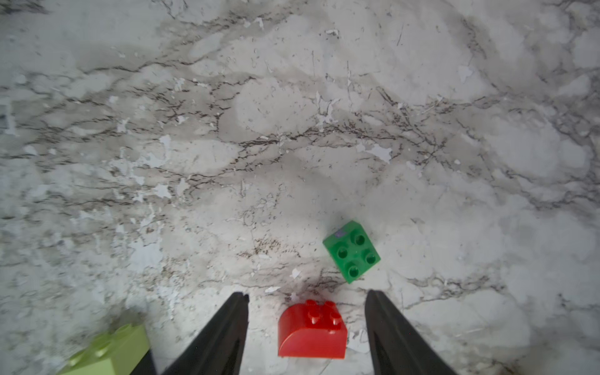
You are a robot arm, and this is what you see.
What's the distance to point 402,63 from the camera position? About 189 millimetres
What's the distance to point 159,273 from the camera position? About 162 millimetres
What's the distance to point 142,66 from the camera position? About 160 millimetres
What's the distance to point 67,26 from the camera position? About 154 millimetres
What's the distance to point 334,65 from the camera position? About 181 millimetres
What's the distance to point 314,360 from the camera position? About 179 millimetres
